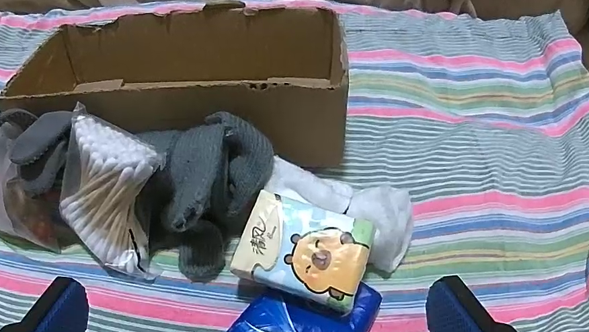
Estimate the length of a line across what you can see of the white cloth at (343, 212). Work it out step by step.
Physical size ≈ 9.1 cm
Edge pixels: (265, 184), (410, 237)
Size in pixels = √((410 − 265)² + (237 − 184)²) = 154 px
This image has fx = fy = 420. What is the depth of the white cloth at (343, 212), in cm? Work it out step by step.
Distance = focal length × physical size ÷ size in pixels = 420 × 9.1 ÷ 154 = 24.8 cm
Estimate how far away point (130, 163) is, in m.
0.208
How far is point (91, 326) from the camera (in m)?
0.213
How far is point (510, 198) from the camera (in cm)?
25.8
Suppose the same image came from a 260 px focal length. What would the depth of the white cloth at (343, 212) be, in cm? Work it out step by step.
Distance = focal length × physical size ÷ size in pixels = 260 × 9.1 ÷ 154 = 15.4 cm
